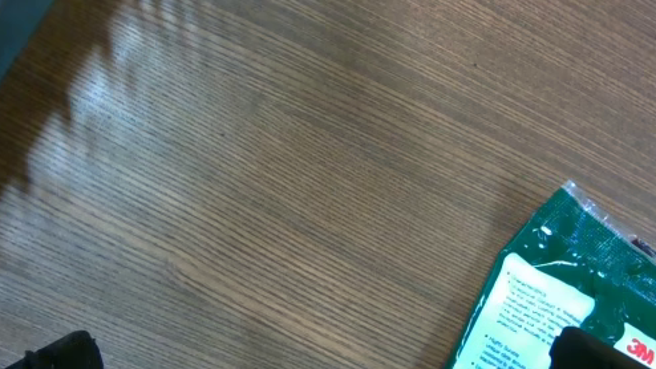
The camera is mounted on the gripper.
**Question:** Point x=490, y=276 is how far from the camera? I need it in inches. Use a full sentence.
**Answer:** In camera coordinates, point x=490, y=276 has a depth of 8.8 in.

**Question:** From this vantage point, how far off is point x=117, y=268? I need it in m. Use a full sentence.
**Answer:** The depth of point x=117, y=268 is 0.200 m.

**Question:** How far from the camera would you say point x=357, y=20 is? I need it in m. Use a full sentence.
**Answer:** Along the camera's viewing axis, point x=357, y=20 is 0.231 m out.

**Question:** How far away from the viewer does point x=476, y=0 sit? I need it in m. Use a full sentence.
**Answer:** Along the camera's viewing axis, point x=476, y=0 is 0.243 m out.

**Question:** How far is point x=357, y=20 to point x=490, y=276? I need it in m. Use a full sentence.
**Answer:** Measured point to point, point x=357, y=20 and point x=490, y=276 are 0.152 m apart.

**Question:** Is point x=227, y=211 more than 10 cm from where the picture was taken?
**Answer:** yep

